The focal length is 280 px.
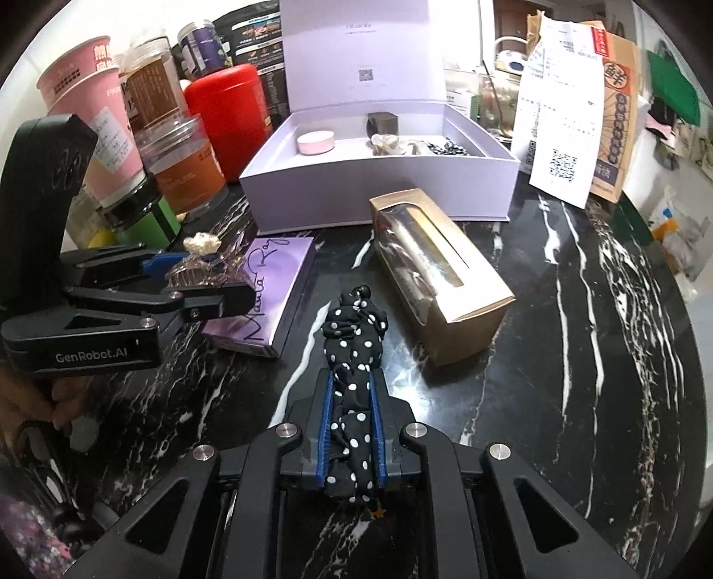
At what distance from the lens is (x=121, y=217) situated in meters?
0.185

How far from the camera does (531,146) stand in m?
0.224

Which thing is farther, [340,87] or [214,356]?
[340,87]

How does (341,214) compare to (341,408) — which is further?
(341,214)

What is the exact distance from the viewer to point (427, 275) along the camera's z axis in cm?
12.5

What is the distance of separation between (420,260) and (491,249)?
9.2 cm

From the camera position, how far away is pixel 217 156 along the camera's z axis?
27.1 cm

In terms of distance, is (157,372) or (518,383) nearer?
(518,383)

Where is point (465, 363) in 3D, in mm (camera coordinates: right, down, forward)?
(61, 32, 136)

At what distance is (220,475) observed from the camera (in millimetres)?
60

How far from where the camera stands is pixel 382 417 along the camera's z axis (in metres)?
0.085

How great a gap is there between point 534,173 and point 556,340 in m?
0.197

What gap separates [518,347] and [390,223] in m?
0.103

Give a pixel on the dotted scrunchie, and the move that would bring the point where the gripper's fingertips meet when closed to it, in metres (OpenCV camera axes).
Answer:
(354, 343), offset (0.001, -0.019, -0.008)

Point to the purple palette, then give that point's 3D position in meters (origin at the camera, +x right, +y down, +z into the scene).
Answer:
(268,290), at (-0.051, -0.009, 0.163)

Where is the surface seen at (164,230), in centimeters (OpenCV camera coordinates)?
(-19.1, -7.6, 22.6)

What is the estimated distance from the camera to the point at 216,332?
14.8 cm

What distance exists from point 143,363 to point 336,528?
0.355 feet

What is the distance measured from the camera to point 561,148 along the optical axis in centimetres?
19.7
